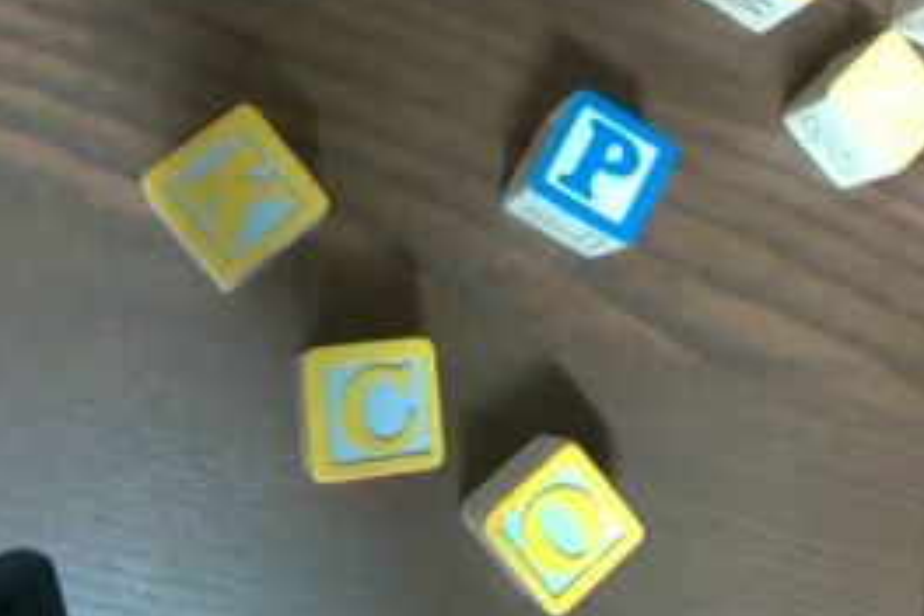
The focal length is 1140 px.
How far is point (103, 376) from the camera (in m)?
0.269
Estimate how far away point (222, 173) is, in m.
0.254
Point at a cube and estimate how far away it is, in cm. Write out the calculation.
Position in the image: (236, 197)
Opposite edges: (178, 241), (287, 153)
Apparent size = √((287 − 178)² + (241 − 153)²) = 140 px
True size ≈ 3.1 cm
Depth = focal length × true size ÷ apparent size = 1140 × 3.1 ÷ 140 = 25.2 cm
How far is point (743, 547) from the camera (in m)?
0.312
